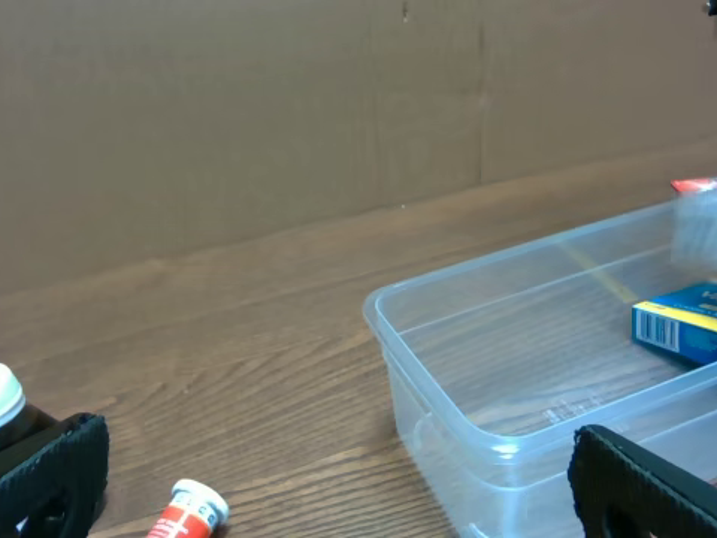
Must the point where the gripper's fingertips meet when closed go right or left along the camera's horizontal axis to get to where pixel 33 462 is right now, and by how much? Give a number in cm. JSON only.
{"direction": "left", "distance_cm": 4.5}

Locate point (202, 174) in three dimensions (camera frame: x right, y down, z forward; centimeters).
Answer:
(-18.2, -11.0, 55.5)

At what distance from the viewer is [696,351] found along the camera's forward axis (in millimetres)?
326

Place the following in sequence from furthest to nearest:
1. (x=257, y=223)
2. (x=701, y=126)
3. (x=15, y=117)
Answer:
(x=701, y=126) → (x=257, y=223) → (x=15, y=117)

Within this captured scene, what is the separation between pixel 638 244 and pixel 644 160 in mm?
429

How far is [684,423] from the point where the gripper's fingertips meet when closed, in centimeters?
20.4

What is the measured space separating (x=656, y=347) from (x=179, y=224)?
494mm

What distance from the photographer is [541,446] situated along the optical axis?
18.2 centimetres

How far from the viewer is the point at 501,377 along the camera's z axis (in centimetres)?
34.8

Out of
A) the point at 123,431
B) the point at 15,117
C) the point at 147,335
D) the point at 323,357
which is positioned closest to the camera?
the point at 123,431

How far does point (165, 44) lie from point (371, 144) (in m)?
0.25

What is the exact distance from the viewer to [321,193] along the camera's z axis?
2.005 feet

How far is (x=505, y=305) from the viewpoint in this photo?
323 millimetres

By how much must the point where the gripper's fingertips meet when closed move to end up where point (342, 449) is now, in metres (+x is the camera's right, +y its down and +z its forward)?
(-0.006, 0.081, 0.214)

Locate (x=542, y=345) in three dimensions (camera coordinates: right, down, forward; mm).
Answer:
(134, 56, 359)

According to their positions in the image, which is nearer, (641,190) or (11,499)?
(11,499)

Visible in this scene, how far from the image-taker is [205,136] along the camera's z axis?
0.54 metres

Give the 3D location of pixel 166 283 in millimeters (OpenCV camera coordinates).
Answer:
(-215, 16, 532)

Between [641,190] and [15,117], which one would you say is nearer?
[15,117]

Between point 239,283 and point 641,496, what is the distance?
472 mm

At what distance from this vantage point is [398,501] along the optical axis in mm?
273

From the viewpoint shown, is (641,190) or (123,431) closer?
(123,431)

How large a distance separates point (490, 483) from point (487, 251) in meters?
0.34

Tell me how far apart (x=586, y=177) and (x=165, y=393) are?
0.59 metres

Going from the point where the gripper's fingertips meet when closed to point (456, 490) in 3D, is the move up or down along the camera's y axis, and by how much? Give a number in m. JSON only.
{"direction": "down", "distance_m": 0.078}

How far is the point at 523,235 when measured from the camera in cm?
53.8

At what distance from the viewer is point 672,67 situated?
0.69m
